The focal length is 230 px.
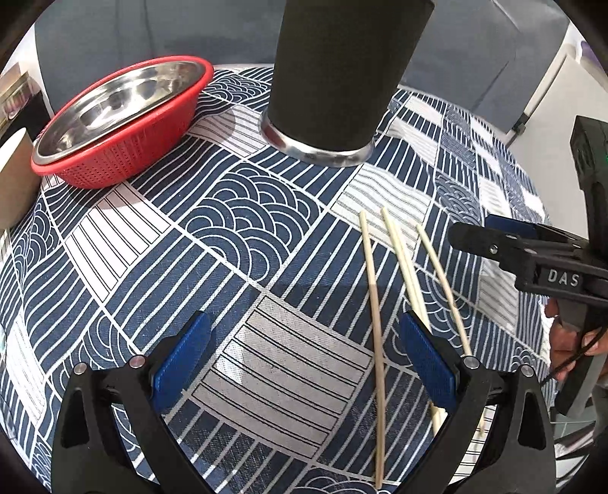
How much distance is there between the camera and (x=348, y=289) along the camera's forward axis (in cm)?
14.2

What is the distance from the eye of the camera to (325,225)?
0.528ft

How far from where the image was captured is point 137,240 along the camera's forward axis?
0.418 feet

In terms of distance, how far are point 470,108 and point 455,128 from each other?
209 millimetres

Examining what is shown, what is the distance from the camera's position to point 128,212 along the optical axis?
134mm

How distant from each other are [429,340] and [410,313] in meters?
0.025

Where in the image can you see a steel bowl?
[126, 91]

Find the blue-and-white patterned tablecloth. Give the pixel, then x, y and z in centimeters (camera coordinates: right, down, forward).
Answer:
[235,212], at (-4.6, -2.3, 15.1)

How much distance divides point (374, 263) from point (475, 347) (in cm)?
11.6

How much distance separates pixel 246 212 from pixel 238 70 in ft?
0.884

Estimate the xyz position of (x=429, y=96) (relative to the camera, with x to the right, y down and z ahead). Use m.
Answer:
(0.266, -0.319, 0.366)

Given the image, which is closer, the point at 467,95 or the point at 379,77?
the point at 379,77

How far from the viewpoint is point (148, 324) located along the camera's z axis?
10.7 cm

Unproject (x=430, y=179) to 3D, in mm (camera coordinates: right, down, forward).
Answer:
(136, -73, 217)

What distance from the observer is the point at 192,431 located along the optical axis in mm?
85

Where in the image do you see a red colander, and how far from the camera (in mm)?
[122,152], 107 mm

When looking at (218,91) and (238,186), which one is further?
(218,91)

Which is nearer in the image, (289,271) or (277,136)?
(289,271)

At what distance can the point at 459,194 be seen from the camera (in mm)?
222

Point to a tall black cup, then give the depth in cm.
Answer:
(334, 75), 12.7 cm

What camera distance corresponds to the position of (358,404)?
0.360 feet
